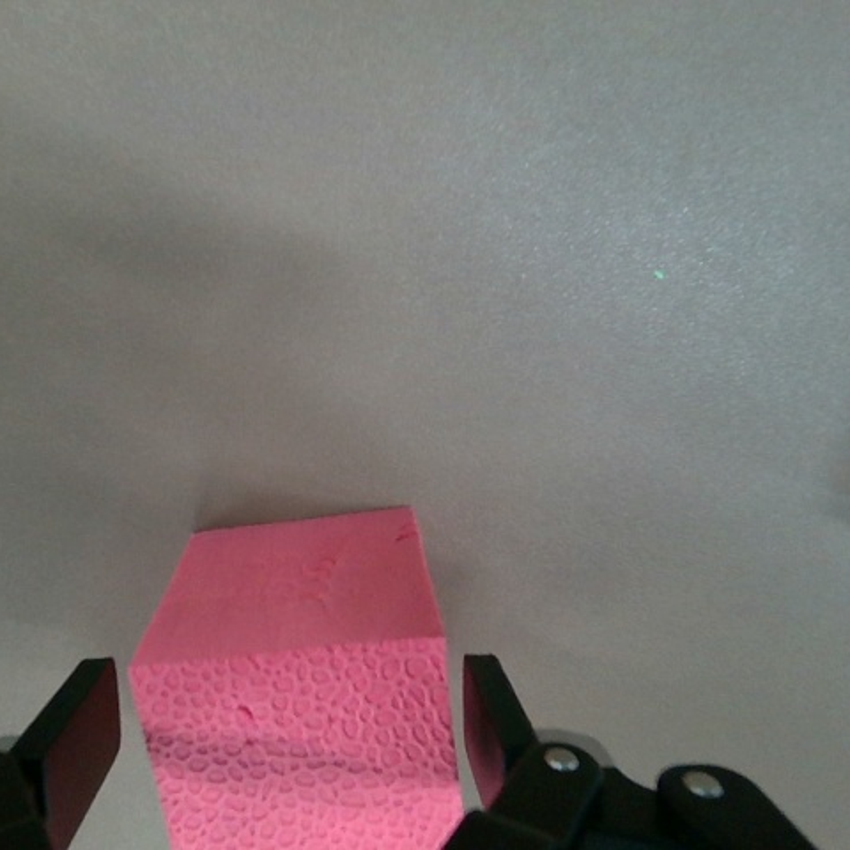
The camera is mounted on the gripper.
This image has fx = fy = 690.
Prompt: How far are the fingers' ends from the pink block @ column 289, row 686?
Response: 4.3 cm

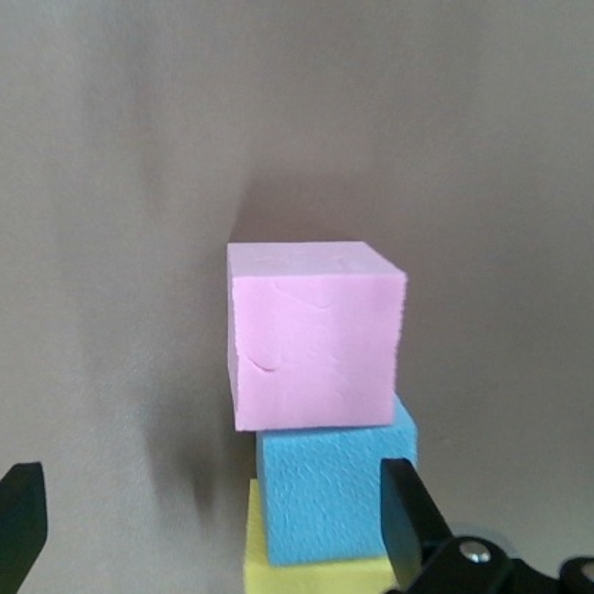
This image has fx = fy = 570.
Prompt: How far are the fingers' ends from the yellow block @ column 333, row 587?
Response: 8.1 cm

